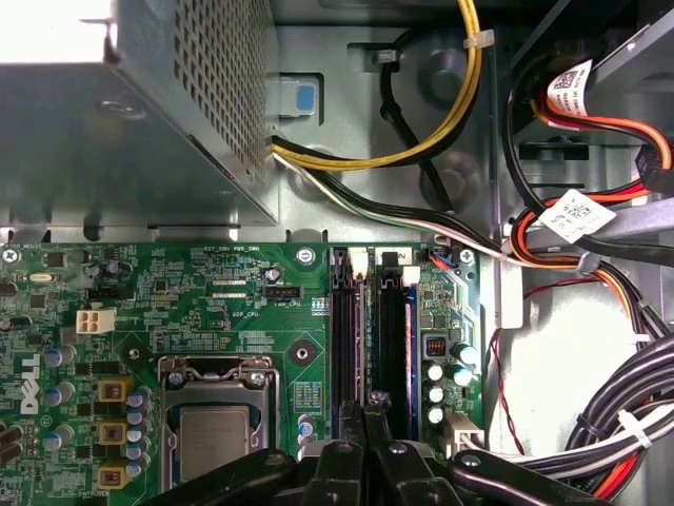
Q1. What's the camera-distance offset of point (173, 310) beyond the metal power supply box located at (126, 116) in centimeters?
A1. 12.3 cm

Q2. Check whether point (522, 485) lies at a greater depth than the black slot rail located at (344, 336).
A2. no

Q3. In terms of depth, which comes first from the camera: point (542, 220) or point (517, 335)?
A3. point (542, 220)

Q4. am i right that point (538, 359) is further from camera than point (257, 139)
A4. yes

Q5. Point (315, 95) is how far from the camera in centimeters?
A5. 20.4 cm

